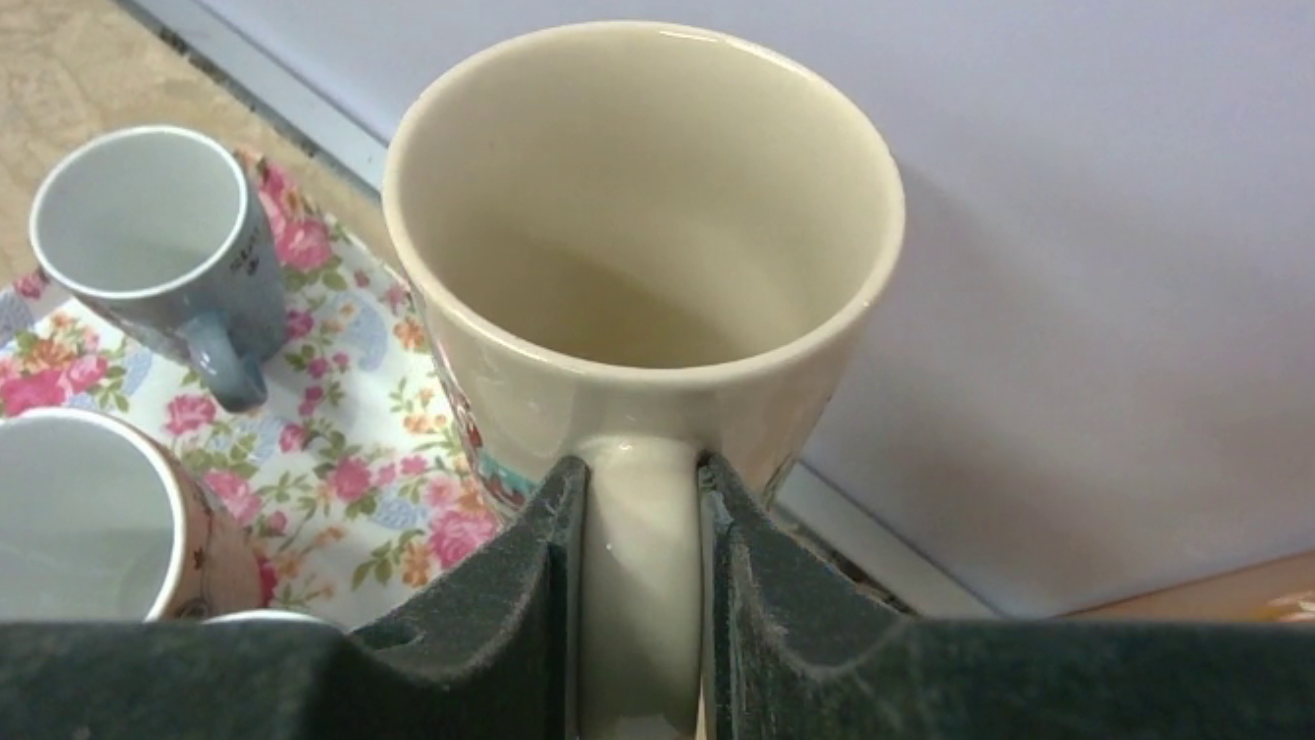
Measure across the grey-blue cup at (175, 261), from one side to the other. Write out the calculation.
True span ≈ 6.6 cm
Edge pixels: (124, 330), (242, 172)
Span in pixels = √((242 − 124)² + (330 − 172)²) = 197 px
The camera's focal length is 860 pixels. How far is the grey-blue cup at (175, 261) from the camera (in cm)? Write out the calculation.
Depth = focal length × true span / span in pixels = 860 × 6.6 / 197 = 28.8 cm
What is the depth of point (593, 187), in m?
0.194
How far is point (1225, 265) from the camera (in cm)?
17.4
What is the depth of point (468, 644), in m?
0.071
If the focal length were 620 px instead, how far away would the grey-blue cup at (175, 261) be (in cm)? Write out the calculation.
Depth = focal length × true span / span in pixels = 620 × 6.6 / 197 = 20.8 cm
